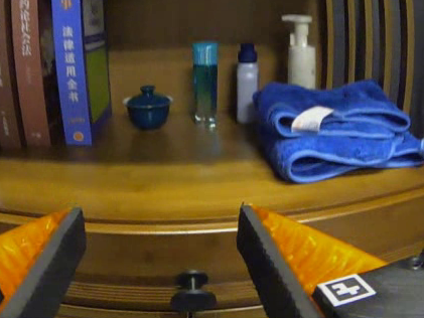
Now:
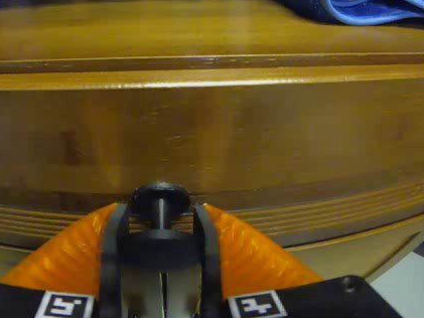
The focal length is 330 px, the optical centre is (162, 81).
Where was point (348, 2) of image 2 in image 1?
[307, 167]
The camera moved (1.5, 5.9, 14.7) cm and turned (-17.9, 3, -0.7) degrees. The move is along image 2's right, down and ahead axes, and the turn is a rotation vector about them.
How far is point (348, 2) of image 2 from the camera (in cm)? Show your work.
In image 1: (307, 167)
Lens distortion: too large to triangulate
Estimated depth ≈ 17.0 cm
